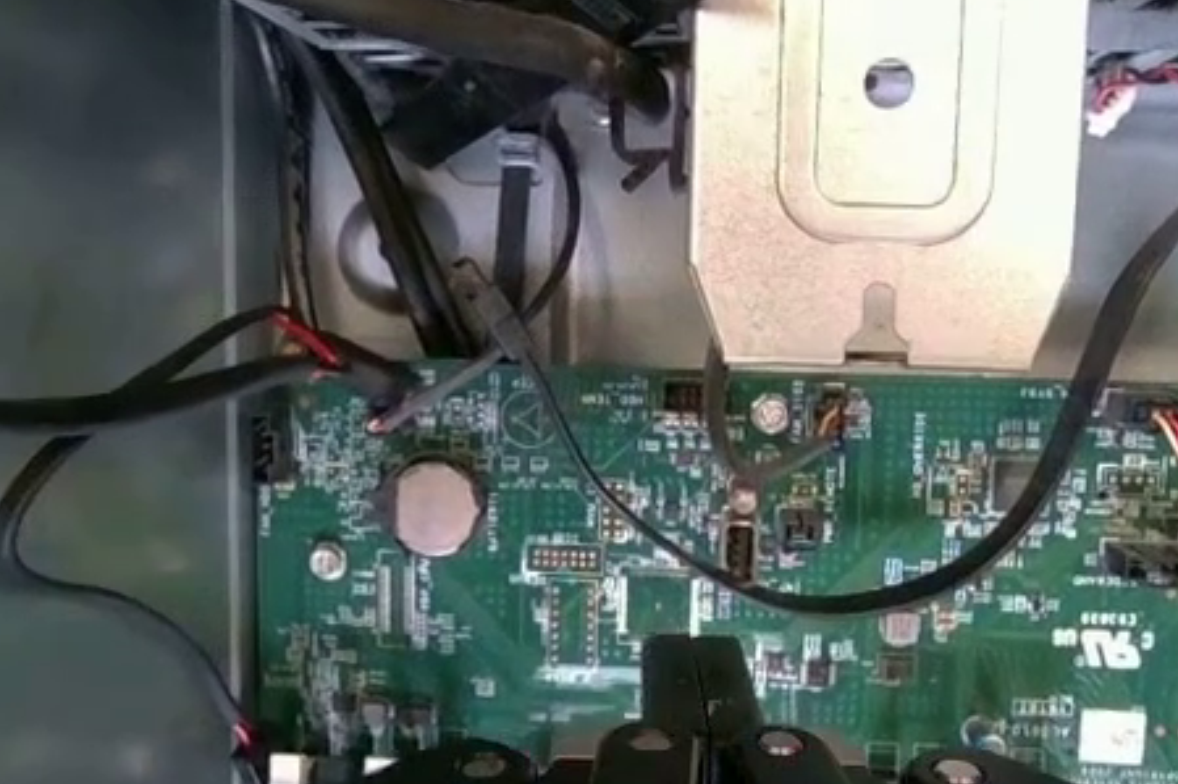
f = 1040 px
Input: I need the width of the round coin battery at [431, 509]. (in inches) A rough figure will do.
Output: Looks like 1 inch.
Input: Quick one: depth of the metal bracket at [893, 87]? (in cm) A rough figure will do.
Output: Maybe 13 centimeters.
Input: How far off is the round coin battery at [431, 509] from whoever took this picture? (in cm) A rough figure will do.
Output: 22 centimeters from the camera.
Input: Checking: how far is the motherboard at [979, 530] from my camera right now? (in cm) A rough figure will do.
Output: The depth is 22 centimeters.
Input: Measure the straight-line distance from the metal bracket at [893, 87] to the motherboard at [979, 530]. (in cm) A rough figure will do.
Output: The distance is about 12 centimeters.
